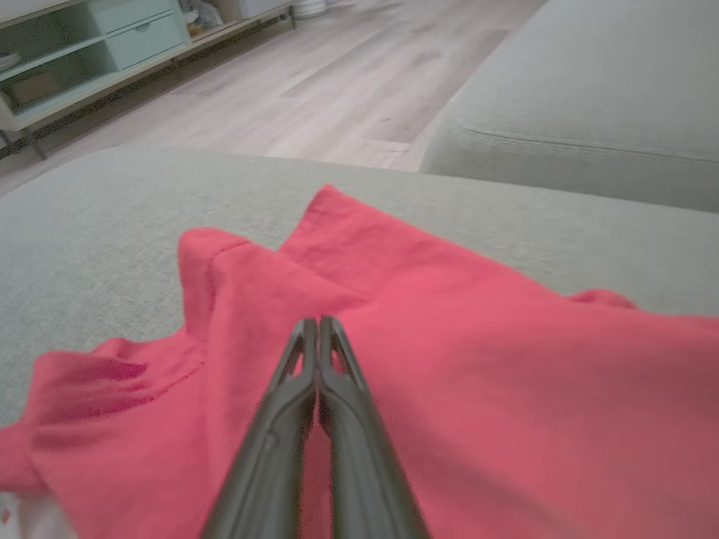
In three-dimensional space, how far apart are point (20, 220) and point (155, 206)?
A. 137 mm
B. 20 mm
C. 38 mm
D. 72 mm
=> A
In three-dimensional space, how far apart are point (66, 19) and point (461, 55)?
A. 871 mm
B. 1743 mm
=> B
In three-dimensional space, how far apart are point (258, 165) and point (553, 195)?
A. 212 mm
B. 366 mm
=> A
Please compare point (258, 165) and point (314, 242) and say which is nearer to the camera.
A. point (314, 242)
B. point (258, 165)
=> A
Determine whether point (20, 220) or point (66, 19) is closer to the camera.
A. point (20, 220)
B. point (66, 19)
=> A
What's the z-distance of point (155, 206) from the camera?
A. 1809 mm
B. 490 mm
C. 255 mm
D. 941 mm
=> C
